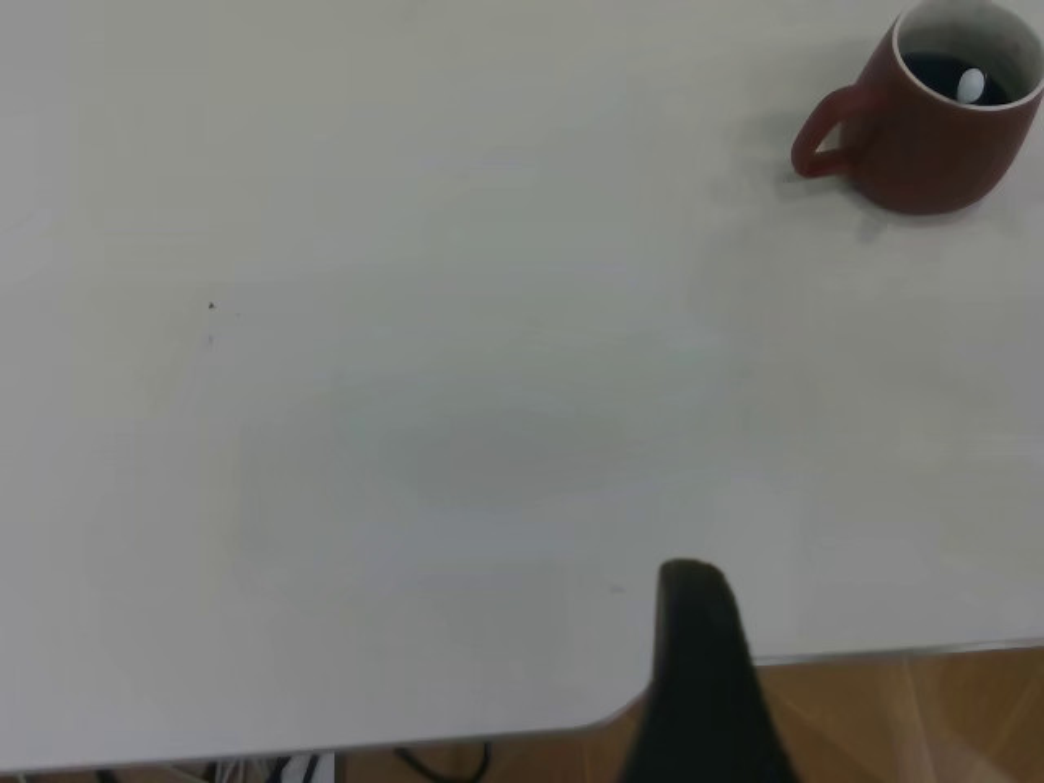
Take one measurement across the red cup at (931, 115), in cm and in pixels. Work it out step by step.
Actual size ~ 10.0 cm
Edge pixels: (869, 58), (1001, 180)
Size in the image = sqrt((1001 - 869)**2 + (180 - 58)**2) = 180 px
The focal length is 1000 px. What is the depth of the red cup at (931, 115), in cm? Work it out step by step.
Distance from the camera = focal length * actual size / size in the image = 1000 * 10.0 / 180 = 55.6 cm
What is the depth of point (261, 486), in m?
0.499
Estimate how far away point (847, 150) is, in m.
0.573
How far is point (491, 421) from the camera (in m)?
0.516
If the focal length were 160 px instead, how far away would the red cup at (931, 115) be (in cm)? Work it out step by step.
Distance from the camera = focal length * actual size / size in the image = 160 * 10.0 / 180 = 8.9 cm
